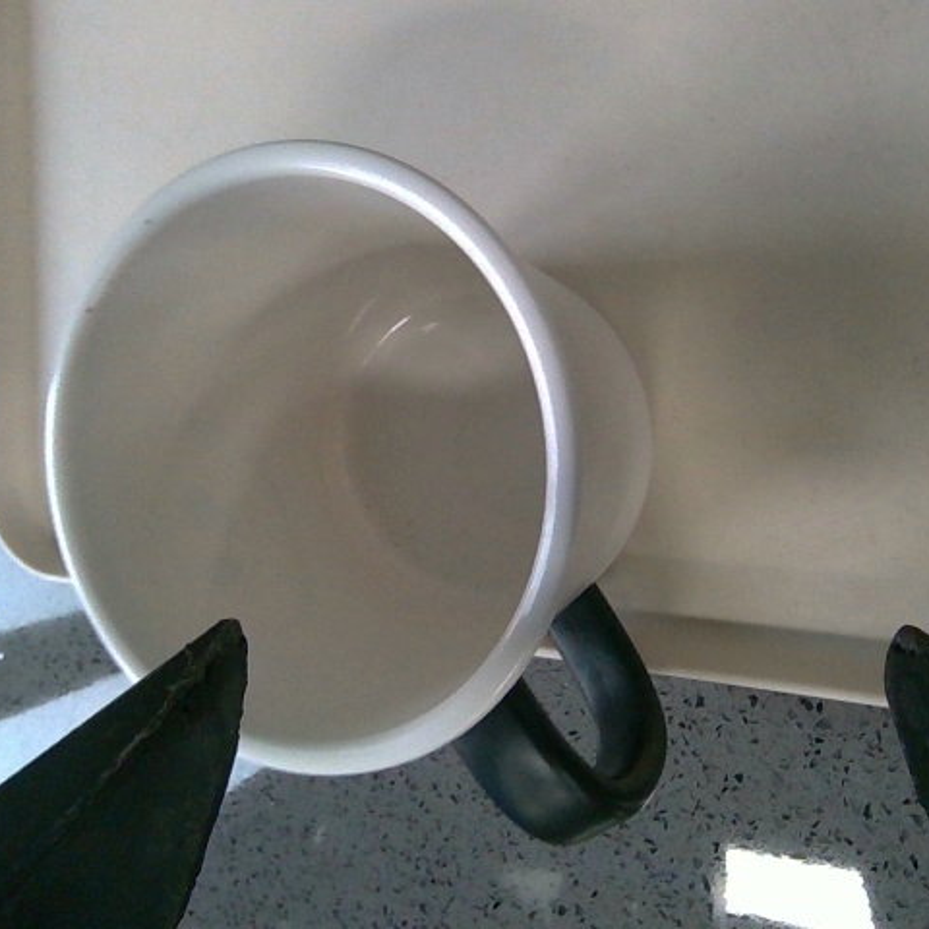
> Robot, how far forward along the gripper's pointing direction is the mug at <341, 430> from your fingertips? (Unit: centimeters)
~10.1 centimeters
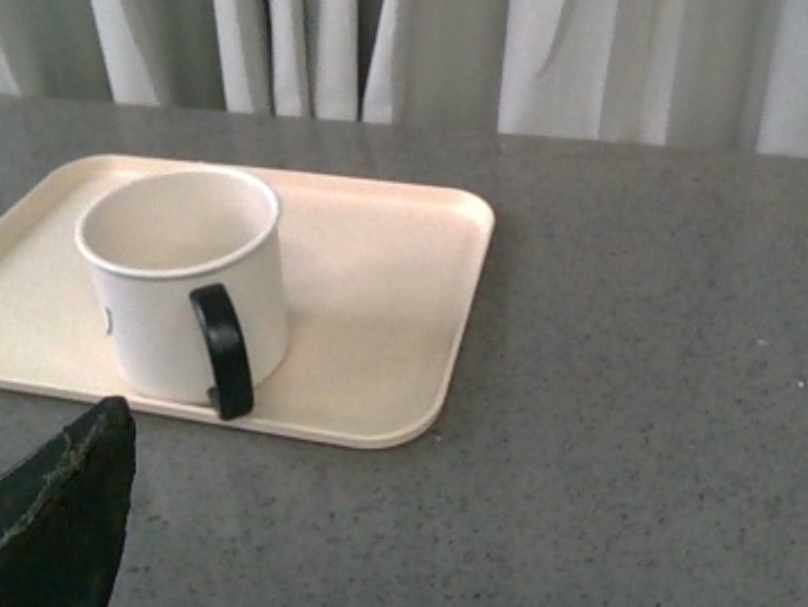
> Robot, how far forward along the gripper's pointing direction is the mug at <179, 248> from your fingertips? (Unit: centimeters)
~33.2 centimeters
